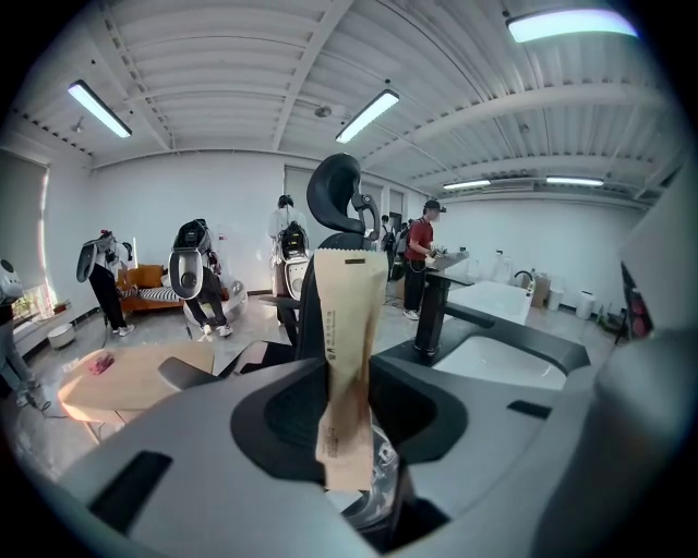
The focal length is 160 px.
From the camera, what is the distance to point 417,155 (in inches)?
104.35

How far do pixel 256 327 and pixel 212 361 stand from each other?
4.305ft

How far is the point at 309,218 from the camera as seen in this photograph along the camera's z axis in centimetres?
321.6

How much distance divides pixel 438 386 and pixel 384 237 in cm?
372.2

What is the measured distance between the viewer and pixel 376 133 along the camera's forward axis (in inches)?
86.34

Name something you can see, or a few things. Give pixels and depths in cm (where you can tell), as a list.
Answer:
- glass cup (377, 480)
- toothbrush (347, 350): 9.8 cm

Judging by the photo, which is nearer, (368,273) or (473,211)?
(368,273)

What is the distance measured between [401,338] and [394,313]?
0.67 meters

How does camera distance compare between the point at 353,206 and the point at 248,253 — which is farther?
the point at 248,253

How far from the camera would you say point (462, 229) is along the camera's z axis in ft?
13.14

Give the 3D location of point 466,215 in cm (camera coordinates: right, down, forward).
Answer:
(328.2, -177.0, 386.6)

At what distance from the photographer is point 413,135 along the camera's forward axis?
204.3 cm

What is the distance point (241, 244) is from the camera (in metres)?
2.58

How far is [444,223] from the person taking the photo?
4.42m

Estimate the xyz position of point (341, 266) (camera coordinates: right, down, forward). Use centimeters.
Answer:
(-0.4, -0.8, 10.7)

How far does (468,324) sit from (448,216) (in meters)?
5.02

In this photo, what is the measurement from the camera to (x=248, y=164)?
7.662 feet

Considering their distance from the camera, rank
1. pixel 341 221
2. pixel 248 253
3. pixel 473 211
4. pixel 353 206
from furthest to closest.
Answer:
pixel 473 211, pixel 248 253, pixel 353 206, pixel 341 221
